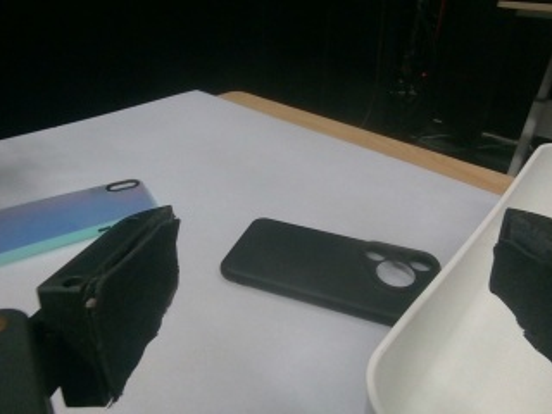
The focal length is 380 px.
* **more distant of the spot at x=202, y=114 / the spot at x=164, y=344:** The spot at x=202, y=114
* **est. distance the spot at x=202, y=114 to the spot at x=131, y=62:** 29.5 inches
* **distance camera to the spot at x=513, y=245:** 3.2 inches
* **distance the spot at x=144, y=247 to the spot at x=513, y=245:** 3.2 inches
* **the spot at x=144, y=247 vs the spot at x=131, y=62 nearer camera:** The spot at x=144, y=247
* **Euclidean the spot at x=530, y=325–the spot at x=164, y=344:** 8.8 inches
